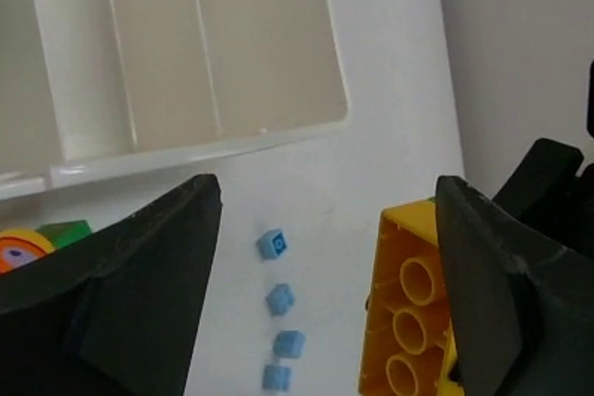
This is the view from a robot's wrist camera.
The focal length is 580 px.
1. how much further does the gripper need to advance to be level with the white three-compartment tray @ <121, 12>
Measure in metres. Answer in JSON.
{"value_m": 0.164}
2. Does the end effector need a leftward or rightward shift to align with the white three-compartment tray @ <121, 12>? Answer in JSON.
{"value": "left"}
